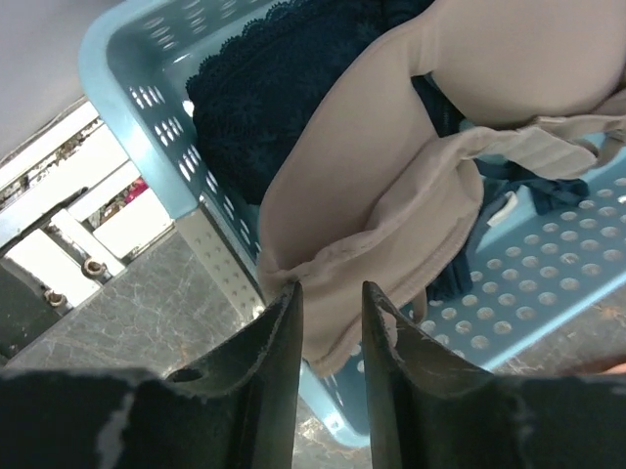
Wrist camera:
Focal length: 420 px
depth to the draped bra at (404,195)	0.176 metres
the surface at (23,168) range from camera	0.238 metres
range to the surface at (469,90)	0.200 metres
